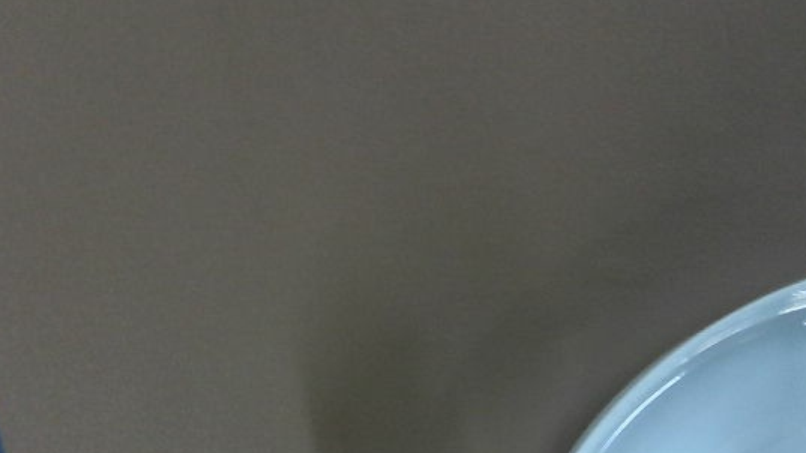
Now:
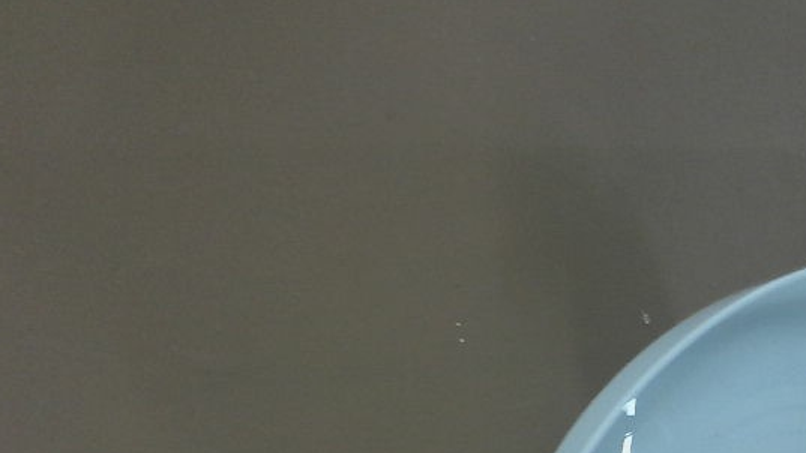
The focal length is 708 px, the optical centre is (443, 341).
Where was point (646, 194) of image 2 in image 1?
out of view
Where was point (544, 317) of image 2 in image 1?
out of view
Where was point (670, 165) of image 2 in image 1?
out of view
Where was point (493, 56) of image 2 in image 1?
out of view
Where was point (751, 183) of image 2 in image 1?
out of view
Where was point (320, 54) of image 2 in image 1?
out of view
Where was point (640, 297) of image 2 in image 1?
out of view
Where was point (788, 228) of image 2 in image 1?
out of view
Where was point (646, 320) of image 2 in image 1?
out of view
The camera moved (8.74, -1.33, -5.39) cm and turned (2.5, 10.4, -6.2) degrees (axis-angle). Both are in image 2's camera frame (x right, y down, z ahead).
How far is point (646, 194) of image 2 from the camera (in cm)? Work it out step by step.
In image 1: out of view, so can't triangulate
Depth ≈ 26.2 cm
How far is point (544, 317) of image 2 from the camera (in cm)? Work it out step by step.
In image 1: out of view, so can't triangulate
Depth ≈ 25.7 cm
